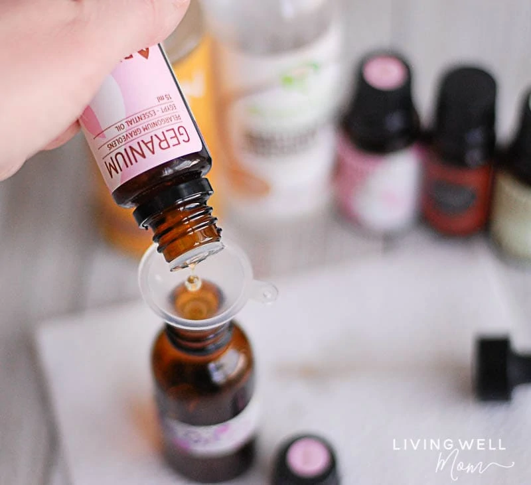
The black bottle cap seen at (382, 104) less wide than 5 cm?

yes

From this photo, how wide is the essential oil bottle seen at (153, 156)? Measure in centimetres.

2.8

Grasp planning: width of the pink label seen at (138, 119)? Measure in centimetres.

3.0

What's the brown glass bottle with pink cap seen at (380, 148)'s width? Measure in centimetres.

2.8

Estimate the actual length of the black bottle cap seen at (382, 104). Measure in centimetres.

3.4

